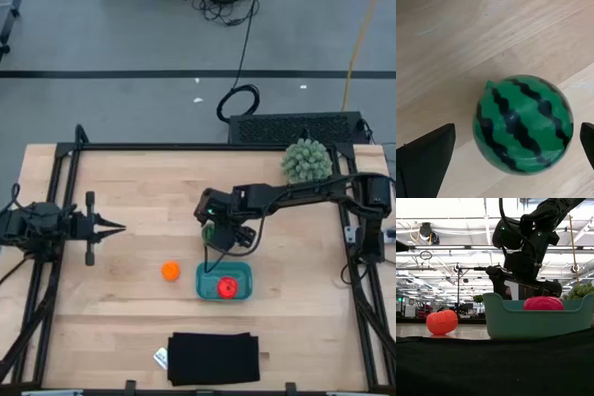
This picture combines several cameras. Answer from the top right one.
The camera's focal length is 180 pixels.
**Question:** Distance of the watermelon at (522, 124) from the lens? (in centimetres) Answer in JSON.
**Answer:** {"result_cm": 8.7}

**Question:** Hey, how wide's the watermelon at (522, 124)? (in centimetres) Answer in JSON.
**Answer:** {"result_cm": 5.5}

